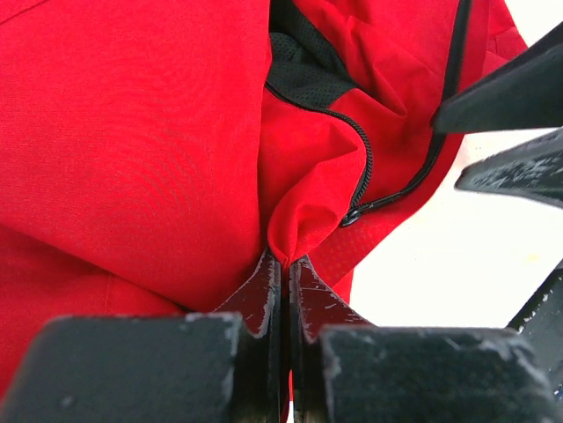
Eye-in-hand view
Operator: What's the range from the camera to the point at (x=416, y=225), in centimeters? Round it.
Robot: 29 centimeters
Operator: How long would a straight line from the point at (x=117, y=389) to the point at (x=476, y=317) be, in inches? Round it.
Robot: 13 inches
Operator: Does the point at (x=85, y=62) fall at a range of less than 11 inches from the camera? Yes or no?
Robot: yes
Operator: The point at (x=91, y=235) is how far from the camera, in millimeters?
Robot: 133 millimeters
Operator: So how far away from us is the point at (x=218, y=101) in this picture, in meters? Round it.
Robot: 0.14 meters
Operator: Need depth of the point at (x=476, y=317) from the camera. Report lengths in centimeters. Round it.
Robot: 29 centimeters
